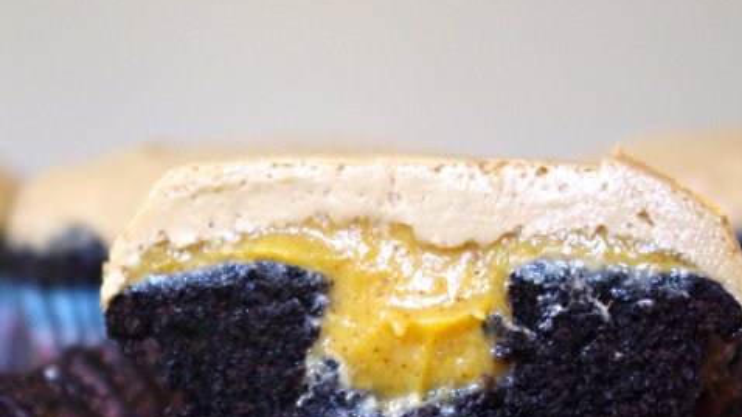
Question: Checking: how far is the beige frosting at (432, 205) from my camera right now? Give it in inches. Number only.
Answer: 7.7

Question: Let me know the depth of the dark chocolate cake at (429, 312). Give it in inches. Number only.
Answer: 7.8

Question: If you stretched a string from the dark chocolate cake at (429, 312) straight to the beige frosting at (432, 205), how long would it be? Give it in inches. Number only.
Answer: 0.5

